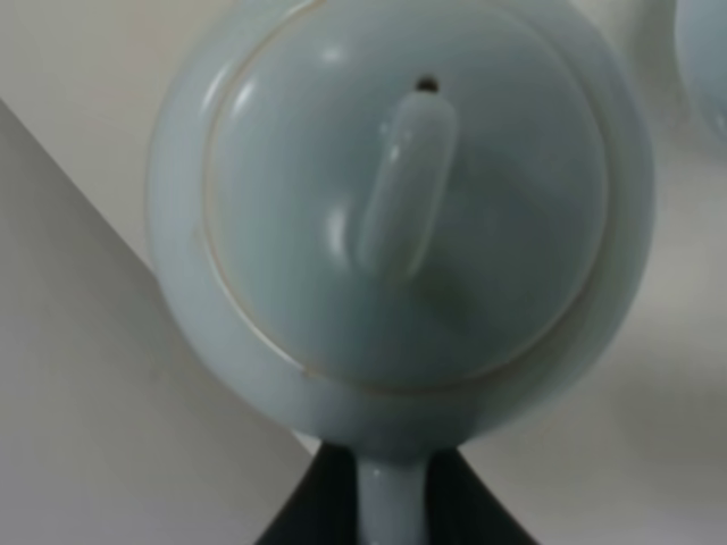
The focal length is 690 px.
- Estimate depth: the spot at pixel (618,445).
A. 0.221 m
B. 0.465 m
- A.
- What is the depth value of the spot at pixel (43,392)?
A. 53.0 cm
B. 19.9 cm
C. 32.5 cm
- C.
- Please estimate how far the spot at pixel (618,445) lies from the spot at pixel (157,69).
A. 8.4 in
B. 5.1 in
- A.
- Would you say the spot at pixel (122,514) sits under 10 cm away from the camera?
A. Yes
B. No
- B.
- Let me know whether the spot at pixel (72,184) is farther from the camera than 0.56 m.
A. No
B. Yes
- A.
